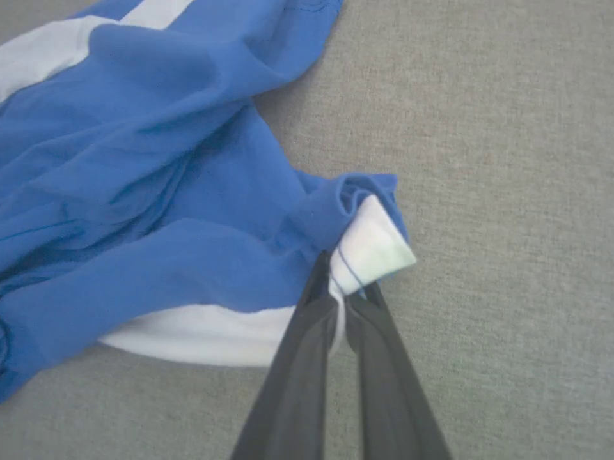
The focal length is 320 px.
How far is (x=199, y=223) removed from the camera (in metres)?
0.153

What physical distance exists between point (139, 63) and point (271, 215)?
0.113 m

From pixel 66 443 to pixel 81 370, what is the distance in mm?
40

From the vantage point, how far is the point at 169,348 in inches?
6.16

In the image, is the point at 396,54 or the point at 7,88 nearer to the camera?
the point at 396,54

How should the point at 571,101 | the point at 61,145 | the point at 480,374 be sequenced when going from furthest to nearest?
1. the point at 61,145
2. the point at 571,101
3. the point at 480,374

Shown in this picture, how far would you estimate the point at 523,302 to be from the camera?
5.18 inches

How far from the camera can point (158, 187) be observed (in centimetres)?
16.6

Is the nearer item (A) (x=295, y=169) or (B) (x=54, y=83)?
(A) (x=295, y=169)

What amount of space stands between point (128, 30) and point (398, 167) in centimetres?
16.4

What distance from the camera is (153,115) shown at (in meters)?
0.150

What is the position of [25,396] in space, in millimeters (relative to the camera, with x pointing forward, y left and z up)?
(176, 154, -91)

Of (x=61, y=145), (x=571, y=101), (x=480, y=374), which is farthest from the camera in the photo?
(x=61, y=145)

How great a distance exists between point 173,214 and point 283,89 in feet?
0.305

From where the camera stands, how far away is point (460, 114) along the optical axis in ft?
0.516

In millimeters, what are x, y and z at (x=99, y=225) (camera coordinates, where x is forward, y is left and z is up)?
(165, 104, 2)

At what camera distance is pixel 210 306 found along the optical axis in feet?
0.490

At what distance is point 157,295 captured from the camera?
146mm

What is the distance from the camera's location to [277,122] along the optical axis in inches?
6.92

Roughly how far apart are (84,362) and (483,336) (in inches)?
7.83

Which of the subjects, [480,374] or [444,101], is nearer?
[480,374]

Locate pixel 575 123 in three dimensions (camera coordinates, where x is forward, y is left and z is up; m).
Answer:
(0.147, -0.136, 0.054)

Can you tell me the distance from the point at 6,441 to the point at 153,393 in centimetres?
10.0
